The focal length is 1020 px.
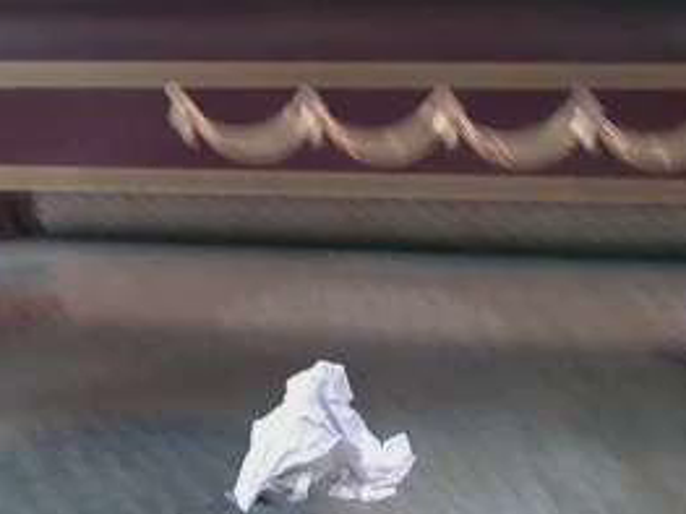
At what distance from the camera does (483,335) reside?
1533 millimetres

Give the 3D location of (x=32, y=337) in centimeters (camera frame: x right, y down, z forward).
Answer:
(-44.6, 11.6, 142.3)

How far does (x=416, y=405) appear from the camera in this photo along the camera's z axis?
1.228 meters

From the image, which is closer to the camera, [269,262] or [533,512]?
[533,512]

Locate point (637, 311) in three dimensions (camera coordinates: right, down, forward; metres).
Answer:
(0.461, 0.089, 1.706)

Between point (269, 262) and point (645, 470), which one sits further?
point (269, 262)

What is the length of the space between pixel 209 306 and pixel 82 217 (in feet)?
1.808

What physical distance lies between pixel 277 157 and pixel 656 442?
1.839 ft

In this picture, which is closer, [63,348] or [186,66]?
[186,66]

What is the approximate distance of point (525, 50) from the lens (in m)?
0.837

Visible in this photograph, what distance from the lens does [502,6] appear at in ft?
2.721

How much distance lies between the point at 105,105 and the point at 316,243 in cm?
124.3

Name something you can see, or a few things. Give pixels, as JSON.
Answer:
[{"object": "tissue", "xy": [322, 439]}]

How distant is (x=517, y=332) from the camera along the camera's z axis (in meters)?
1.556

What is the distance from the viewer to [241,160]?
0.865m

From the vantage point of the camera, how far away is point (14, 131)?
86.4 centimetres

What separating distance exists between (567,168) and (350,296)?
0.906 metres

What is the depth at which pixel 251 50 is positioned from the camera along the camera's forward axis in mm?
842
